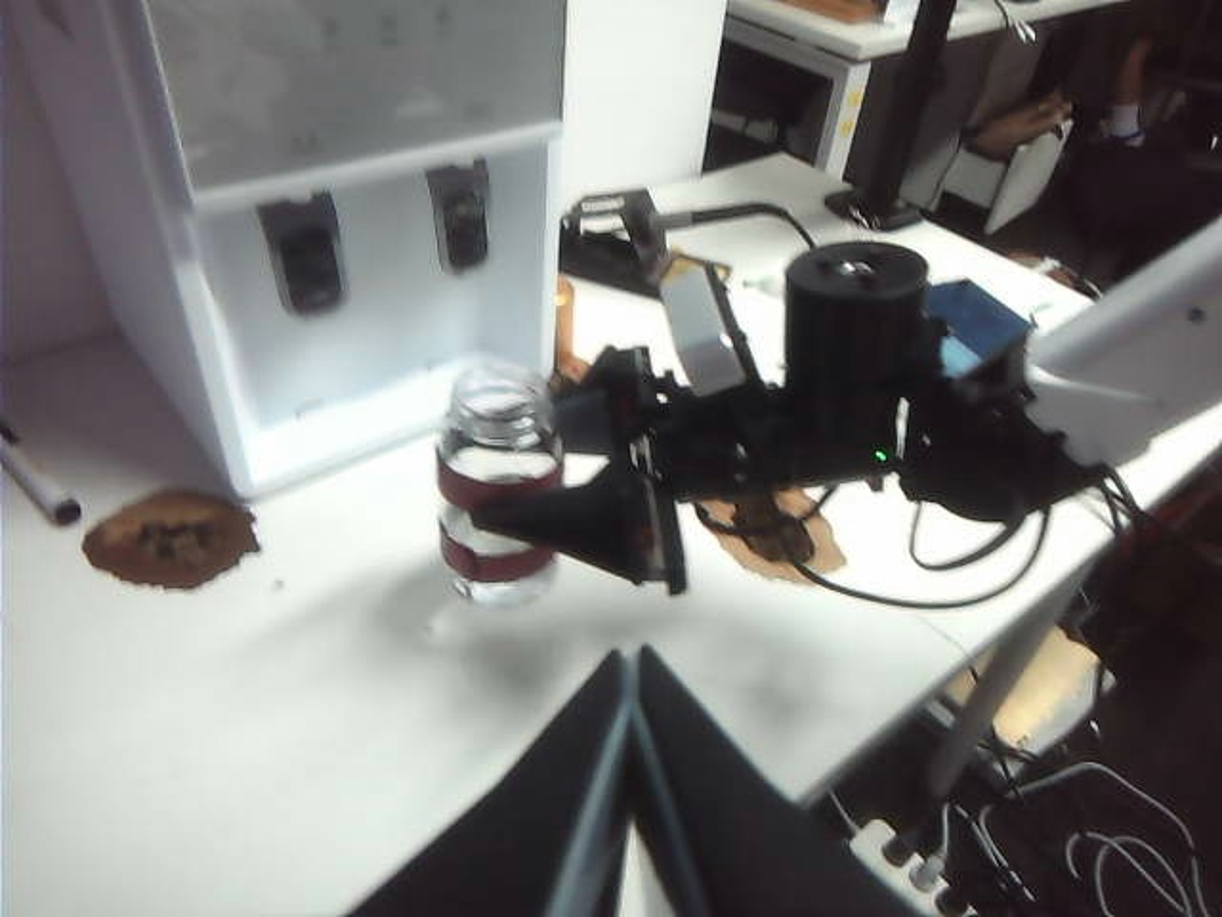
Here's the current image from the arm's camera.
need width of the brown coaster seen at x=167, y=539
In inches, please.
Roughly 4.1 inches
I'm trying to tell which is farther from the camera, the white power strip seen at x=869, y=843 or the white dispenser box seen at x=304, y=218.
The white power strip
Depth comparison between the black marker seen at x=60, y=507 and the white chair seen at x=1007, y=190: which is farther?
The white chair
